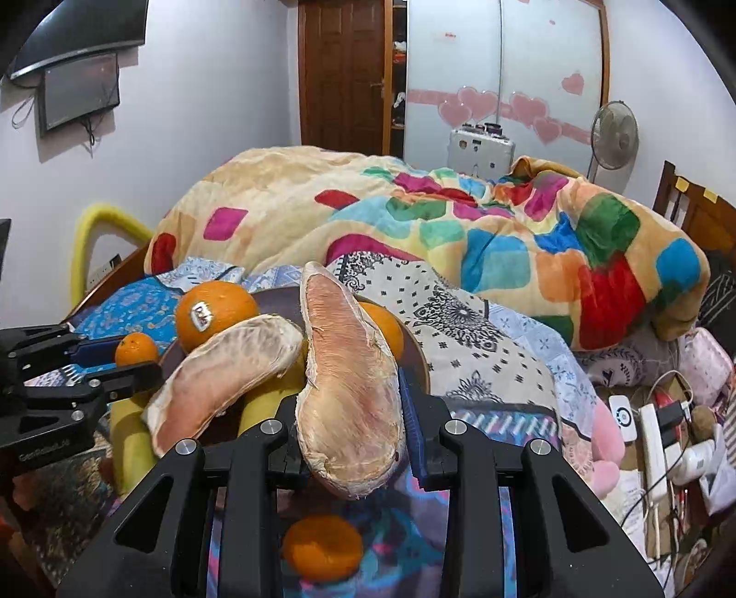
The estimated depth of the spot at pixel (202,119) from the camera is 1.235 m.
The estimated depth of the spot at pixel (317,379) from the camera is 0.098 m.
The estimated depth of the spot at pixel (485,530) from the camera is 0.041 m.
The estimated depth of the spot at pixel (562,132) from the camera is 1.239 m.
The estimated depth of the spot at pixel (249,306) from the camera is 0.189 m.
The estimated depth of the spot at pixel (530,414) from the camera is 0.159 m.
